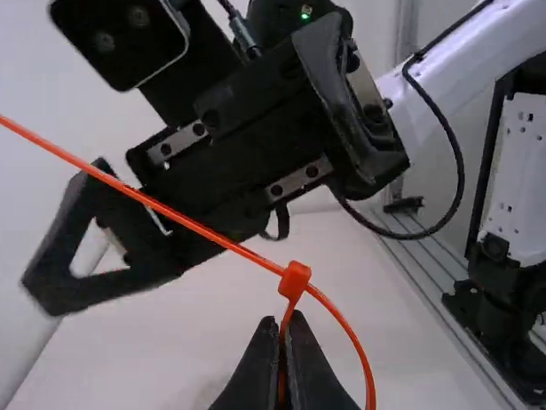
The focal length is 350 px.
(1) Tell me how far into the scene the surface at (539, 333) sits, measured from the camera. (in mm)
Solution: 521
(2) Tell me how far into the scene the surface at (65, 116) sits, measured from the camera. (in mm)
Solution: 776
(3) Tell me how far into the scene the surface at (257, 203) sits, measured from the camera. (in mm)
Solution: 166
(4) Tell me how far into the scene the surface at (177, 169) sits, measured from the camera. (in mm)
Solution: 168
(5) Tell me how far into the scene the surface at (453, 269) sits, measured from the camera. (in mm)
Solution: 654
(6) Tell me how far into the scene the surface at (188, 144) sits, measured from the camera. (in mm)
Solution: 169
